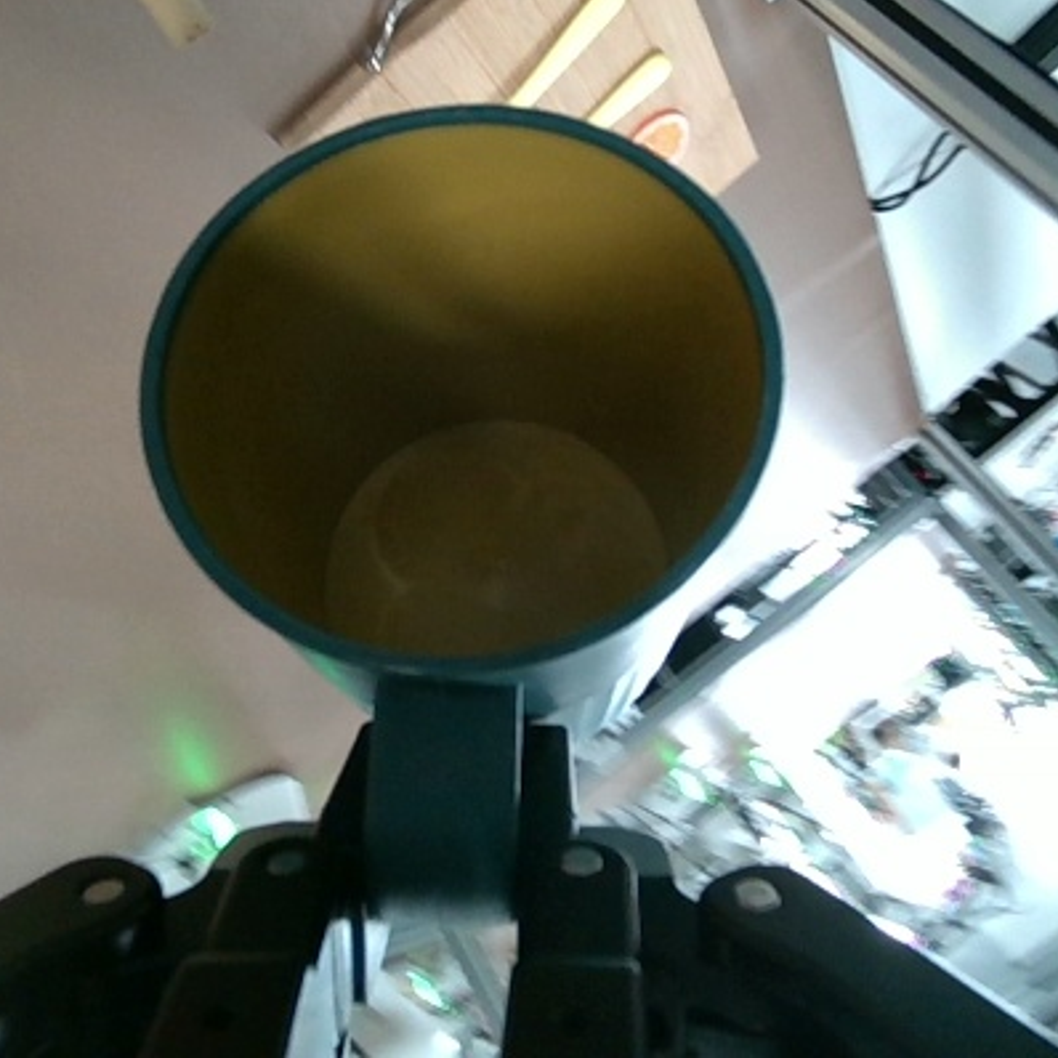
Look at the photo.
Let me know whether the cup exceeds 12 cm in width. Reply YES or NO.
NO

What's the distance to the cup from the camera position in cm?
It's about 21.0 cm away.

